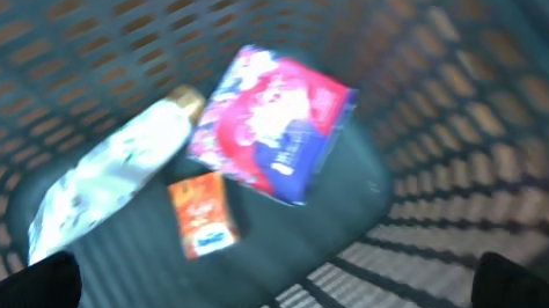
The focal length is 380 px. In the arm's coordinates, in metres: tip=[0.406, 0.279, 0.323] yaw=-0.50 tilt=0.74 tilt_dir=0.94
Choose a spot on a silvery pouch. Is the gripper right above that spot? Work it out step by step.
Silvery pouch: pixel (108, 168)
Going straight down, the gripper lands at: (232, 252)
Gap right in the picture ≈ -0.118 m
Gap up in the picture ≈ 0.074 m
Picture right, in the arm's axes = (cos(yaw), sin(yaw)) = (cos(-0.50), sin(-0.50)) = (0.878, -0.479)
Picture up, in the arm's axes = (-sin(yaw), cos(yaw)) = (0.479, 0.878)
Move = gap right * picture right + gap up * picture up = -0.118 * (0.878, -0.479) + 0.074 * (0.479, 0.878) = (-0.068, 0.121) m
Target = tip + move = (0.406, 0.279) + (-0.068, 0.121) = (0.338, 0.400) m
Length of the move = sqrt((-0.068)^2 + 0.121^2) = 0.139 m
Lined up (within 0.02 m)? 0.139 >= 0.02, so no
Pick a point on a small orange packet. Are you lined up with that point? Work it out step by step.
Small orange packet: pixel (202, 213)
Going straight down, the gripper lands at: (232, 252)
Gap right in the picture ≈ -0.031 m
Gap up in the picture ≈ 0.036 m
Picture right, in the arm's axes = (cos(yaw), sin(yaw)) = (cos(-0.50), sin(-0.50)) = (0.878, -0.479)
Picture up, in the arm's axes = (-sin(yaw), cos(yaw)) = (0.479, 0.878)
Move = gap right * picture right + gap up * picture up = -0.031 * (0.878, -0.479) + 0.036 * (0.479, 0.878) = (-0.010, 0.046) m
Target = tip + move = (0.406, 0.279) + (-0.010, 0.046) = (0.396, 0.325) m
Length of the move = sqrt((-0.010)^2 + 0.046^2) = 0.047 m
Lined up (within 0.02 m)? 0.047 >= 0.02, so no
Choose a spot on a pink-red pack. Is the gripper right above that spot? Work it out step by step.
Pink-red pack: pixel (269, 123)
Going straight down, the gripper lands at: (232, 252)
Gap right in the picture ≈ 0.028 m
Gap up in the picture ≈ 0.118 m
Picture right, in the arm's axes = (cos(yaw), sin(yaw)) = (cos(-0.50), sin(-0.50)) = (0.878, -0.479)
Picture up, in the arm's axes = (-sin(yaw), cos(yaw)) = (0.479, 0.878)
Move = gap right * picture right + gap up * picture up = 0.028 * (0.878, -0.479) + 0.118 * (0.479, 0.878) = (0.081, 0.090) m
Target = tip + move = (0.406, 0.279) + (0.081, 0.090) = (0.487, 0.369) m
Length of the move = sqrt(0.081^2 + 0.090^2) = 0.121 m
Lined up (within 0.02 m)? 0.121 >= 0.02, so no
